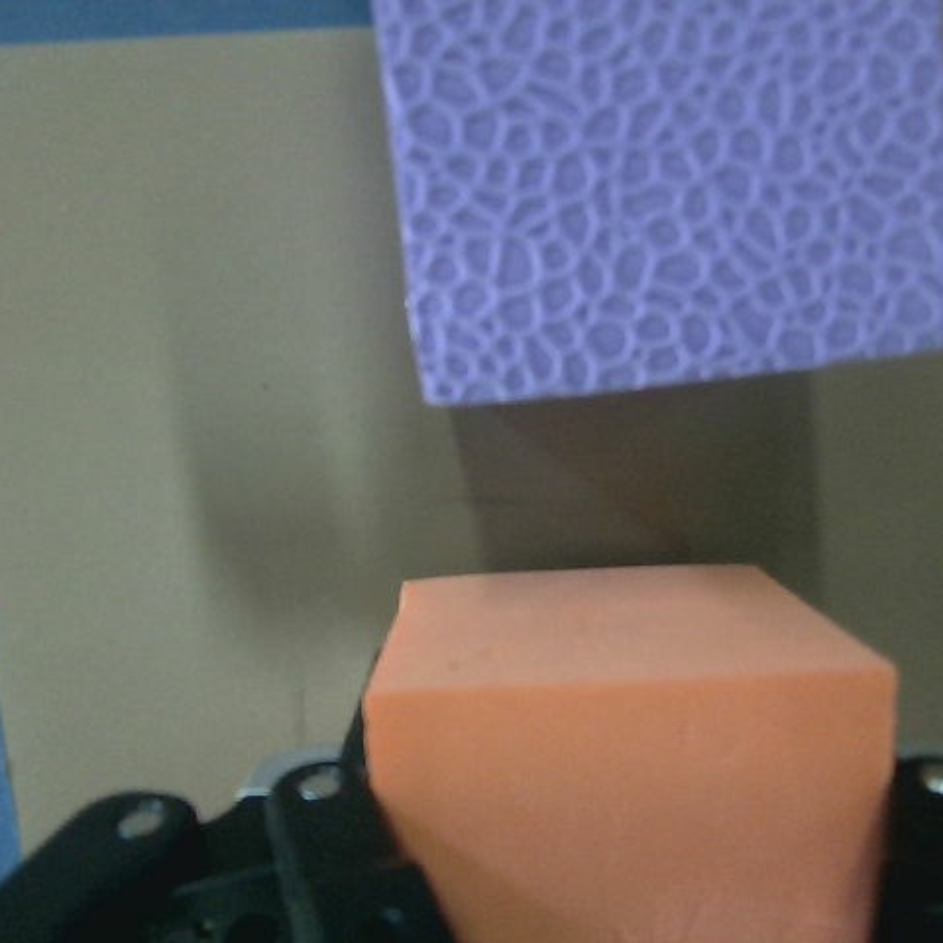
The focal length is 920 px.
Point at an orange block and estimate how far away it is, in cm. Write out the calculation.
Pixel: (639, 755)
Opposite edges: (368, 754), (892, 754)
Span in pixels = 892 - 368 = 524 px
True span ≈ 6.1 cm
Depth = focal length · true span / span in pixels = 920 · 6.1 / 524 = 10.7 cm
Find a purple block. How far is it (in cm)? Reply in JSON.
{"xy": [657, 191], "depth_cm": 9.5}
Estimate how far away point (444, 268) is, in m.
0.10
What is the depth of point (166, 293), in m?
0.16
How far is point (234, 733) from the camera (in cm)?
17.1
